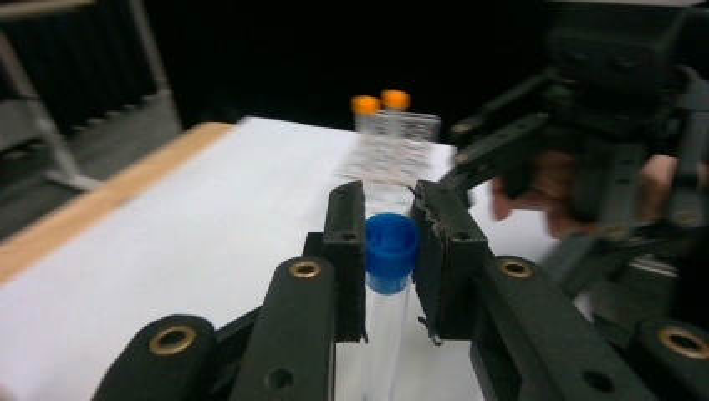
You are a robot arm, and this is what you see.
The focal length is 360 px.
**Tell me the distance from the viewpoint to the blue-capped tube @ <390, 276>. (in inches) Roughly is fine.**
It's about 4 in away.

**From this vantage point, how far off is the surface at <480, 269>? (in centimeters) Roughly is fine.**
I'd say 8 cm.

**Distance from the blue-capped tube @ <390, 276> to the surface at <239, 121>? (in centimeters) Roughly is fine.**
Estimated: 155 cm.

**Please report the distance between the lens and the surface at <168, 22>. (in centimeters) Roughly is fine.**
I'd say 125 cm.

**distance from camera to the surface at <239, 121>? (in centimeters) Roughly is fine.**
It's roughly 152 cm from the lens.

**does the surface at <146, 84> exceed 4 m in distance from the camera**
No.

